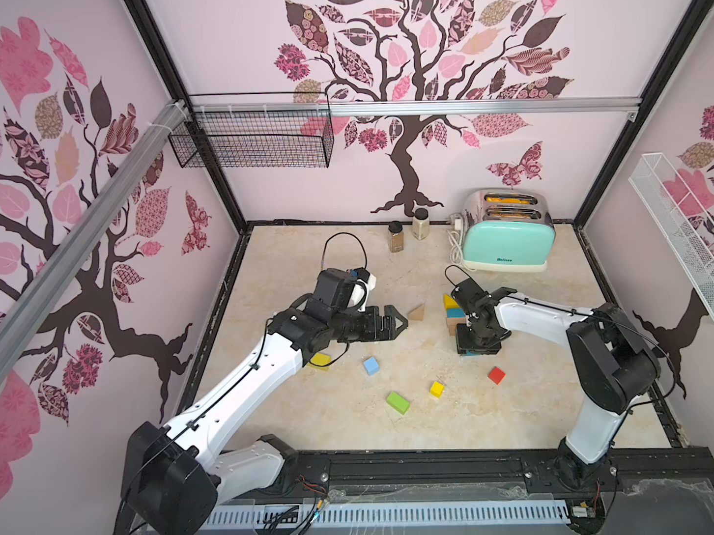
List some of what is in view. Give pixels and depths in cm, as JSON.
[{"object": "red cube block", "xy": [496, 374], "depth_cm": 89.2}, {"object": "small yellow cube block", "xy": [437, 389], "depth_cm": 85.9}, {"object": "mint green toaster", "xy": [505, 231], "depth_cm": 99.2}, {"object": "white wire shelf", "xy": [711, 269], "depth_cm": 77.0}, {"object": "green rectangle block", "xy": [397, 401], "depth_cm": 84.6}, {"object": "white toaster power cord", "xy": [457, 221], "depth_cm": 109.2}]
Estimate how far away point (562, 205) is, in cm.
124.0
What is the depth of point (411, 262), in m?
1.14
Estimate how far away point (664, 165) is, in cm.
88.5
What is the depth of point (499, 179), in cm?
116.0
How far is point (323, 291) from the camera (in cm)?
60.2
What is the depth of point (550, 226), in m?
1.00
